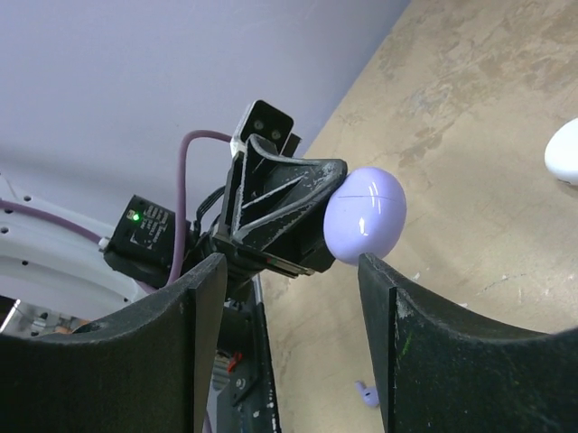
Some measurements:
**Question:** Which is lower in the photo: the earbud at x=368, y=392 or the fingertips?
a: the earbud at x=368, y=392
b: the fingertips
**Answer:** a

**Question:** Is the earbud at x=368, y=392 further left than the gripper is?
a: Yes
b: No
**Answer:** b

